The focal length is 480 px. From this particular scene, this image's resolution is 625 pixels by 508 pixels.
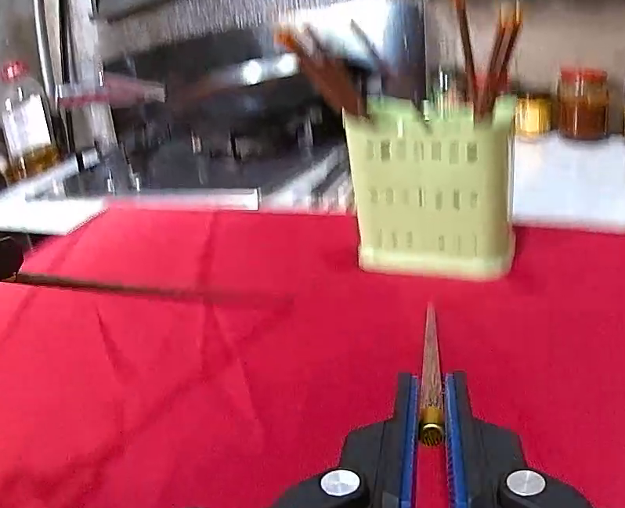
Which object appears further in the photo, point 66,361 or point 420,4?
point 420,4

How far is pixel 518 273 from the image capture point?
388 mm

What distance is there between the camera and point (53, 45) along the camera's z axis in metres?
1.295

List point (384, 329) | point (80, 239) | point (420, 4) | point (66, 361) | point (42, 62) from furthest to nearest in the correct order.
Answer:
point (42, 62)
point (420, 4)
point (80, 239)
point (66, 361)
point (384, 329)

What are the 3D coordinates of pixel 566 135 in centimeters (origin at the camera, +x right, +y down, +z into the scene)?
(43.3, -21.3, 73.8)

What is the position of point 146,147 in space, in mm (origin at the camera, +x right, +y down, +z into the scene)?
(-402, -247, 1082)

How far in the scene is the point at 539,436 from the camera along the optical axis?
23.3 cm

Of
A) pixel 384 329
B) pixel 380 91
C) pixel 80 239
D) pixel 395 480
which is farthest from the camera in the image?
pixel 380 91

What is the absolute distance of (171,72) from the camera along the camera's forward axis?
1163mm

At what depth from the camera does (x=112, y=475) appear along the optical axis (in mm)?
267

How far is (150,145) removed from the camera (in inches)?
42.92

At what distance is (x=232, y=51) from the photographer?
3.464 feet

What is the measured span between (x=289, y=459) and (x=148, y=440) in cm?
10.2

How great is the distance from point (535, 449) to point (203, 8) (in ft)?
3.739

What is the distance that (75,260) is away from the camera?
58.8cm

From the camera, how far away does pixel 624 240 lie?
1.317 ft

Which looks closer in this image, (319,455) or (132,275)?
(319,455)

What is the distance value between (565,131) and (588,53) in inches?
6.32

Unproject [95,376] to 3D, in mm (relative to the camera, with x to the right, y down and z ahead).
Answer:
(-184, 96, 362)

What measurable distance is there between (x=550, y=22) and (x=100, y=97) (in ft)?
2.561

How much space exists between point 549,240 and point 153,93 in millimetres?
622

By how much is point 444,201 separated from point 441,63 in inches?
23.19
